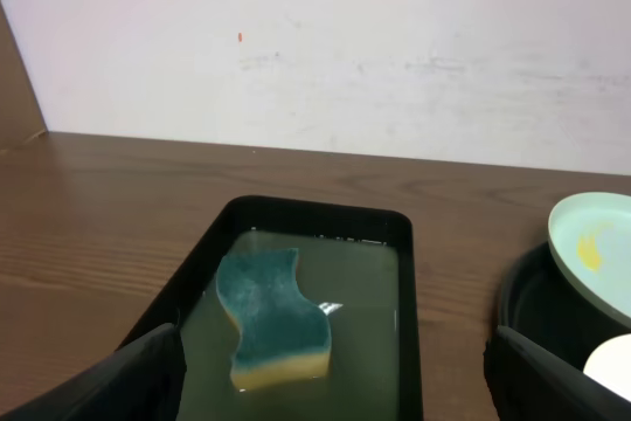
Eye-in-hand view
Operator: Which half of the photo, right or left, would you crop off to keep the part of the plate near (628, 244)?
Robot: Left.
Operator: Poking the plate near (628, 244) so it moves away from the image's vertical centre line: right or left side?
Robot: Left.
